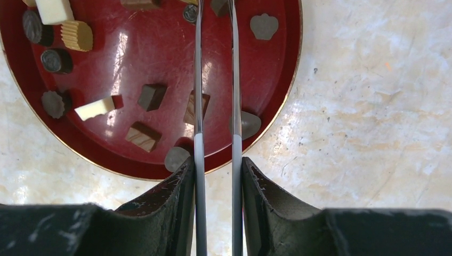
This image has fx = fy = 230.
If the hand sits mid-frame, which side of it, right or left, has less room to spare because of the brown block at 142,136?
(A) left
(B) right
(A)
Would the brown block at 142,136 be left of centre in a horizontally flipped copy of this image?
(A) yes
(B) no
(B)
